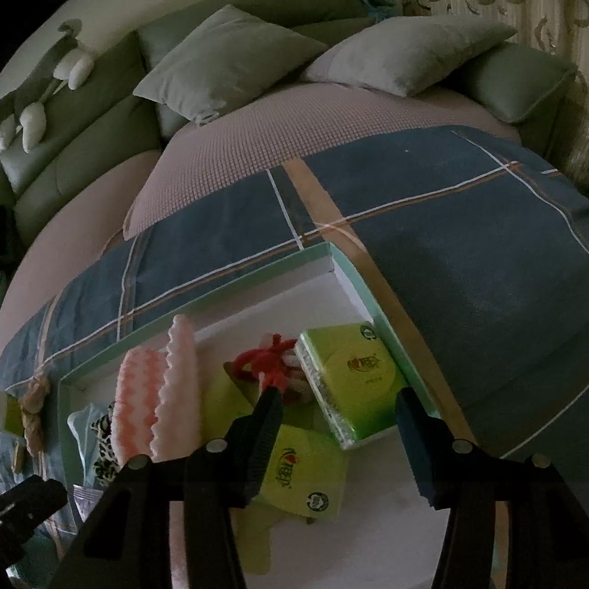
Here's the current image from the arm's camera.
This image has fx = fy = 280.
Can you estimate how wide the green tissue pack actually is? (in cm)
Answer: 4.3
